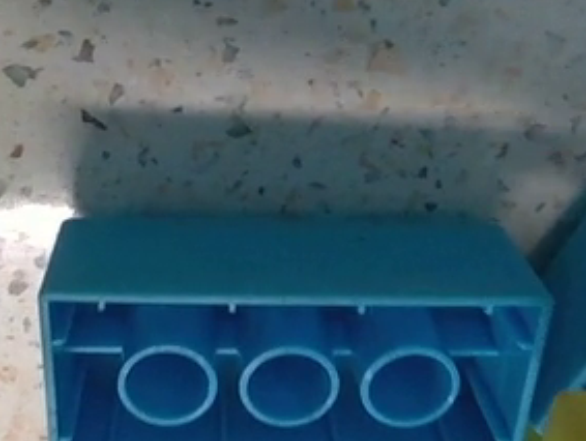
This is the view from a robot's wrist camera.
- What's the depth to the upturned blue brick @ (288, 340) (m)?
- It's about 0.108 metres away.
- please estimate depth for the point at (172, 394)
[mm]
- Depth: 113 millimetres.
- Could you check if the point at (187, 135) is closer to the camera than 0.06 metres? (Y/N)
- N
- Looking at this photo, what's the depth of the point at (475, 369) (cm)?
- The depth is 12.1 centimetres.
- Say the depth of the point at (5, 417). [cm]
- 13.6 centimetres.
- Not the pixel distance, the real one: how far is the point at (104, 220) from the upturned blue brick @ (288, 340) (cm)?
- Straight line: 3.2 centimetres.
